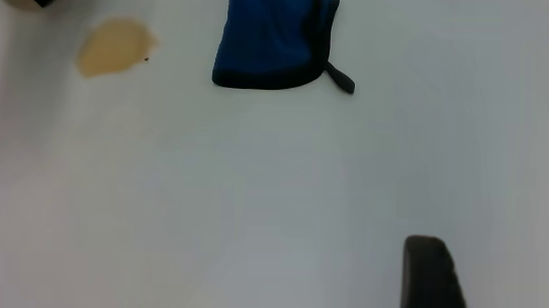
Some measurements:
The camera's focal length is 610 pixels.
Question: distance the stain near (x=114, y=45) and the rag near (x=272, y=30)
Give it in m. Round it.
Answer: 0.16

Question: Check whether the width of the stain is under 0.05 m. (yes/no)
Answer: No

